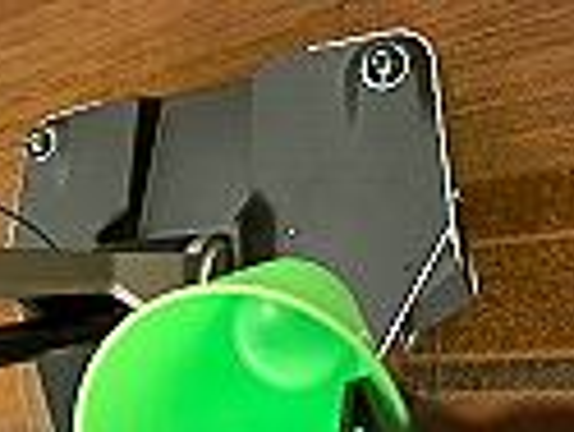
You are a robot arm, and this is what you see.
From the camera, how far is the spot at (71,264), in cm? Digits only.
33.0

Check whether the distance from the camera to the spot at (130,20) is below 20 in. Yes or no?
No.

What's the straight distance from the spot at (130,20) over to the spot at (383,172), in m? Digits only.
0.723

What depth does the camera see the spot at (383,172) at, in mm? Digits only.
449

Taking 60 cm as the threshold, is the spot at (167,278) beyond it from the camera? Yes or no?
No.

